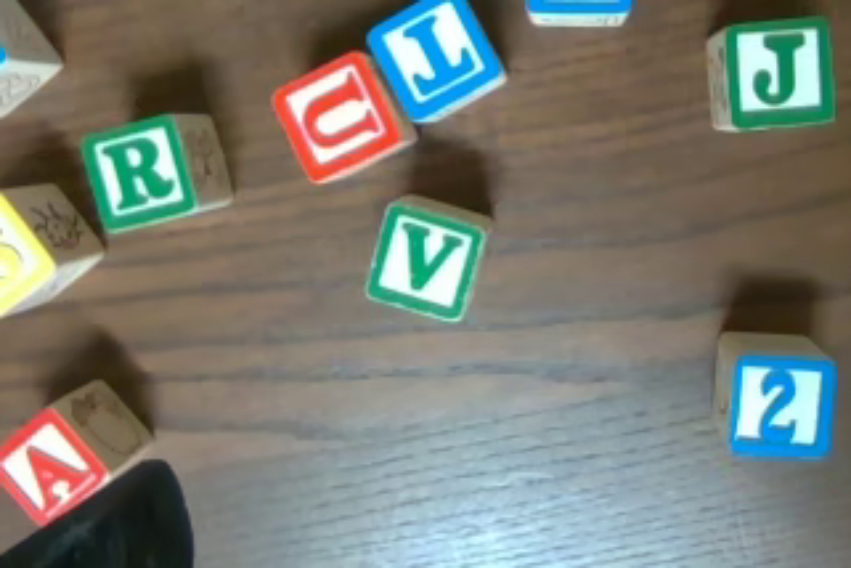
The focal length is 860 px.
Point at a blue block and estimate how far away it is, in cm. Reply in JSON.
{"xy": [430, 49], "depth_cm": 24.8}
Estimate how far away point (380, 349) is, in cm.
28.7
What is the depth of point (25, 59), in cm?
26.2
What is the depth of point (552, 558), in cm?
29.1
